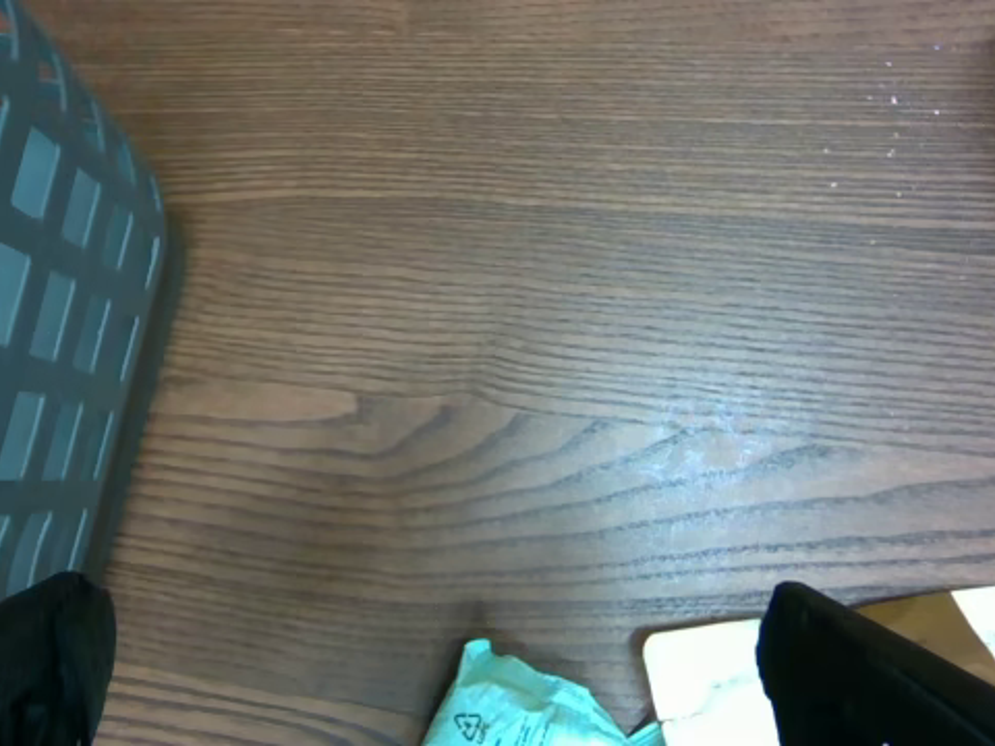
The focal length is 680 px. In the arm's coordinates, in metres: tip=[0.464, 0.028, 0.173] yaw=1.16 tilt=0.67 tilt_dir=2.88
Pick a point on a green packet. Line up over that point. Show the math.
Green packet: pixel (515, 705)
Going straight down, the gripper lands at: (479, 551)
Gap right in the picture ≈ 0.014 m
Gap up in the picture ≈ -0.052 m
Picture right, in the arm's axes = (cos(yaw), sin(yaw)) = (cos(1.16), sin(1.16)) = (0.399, 0.917)
Picture up, in the arm's axes = (-sin(yaw), cos(yaw)) = (-0.917, 0.399)
Move = gap right × picture right + gap up × picture up = 0.014 × (0.399, 0.917) + (-0.052) × (-0.917, 0.399) = (0.053, -0.008) m
Goal = tip + move = (0.464, 0.028) + (0.053, -0.008) = (0.517, 0.020) m
Distance to move = √(0.053² + (-0.008)²) = 0.054 m
Lined up to begin with (within 0.02 m)? 0.054 ≥ 0.02, so no
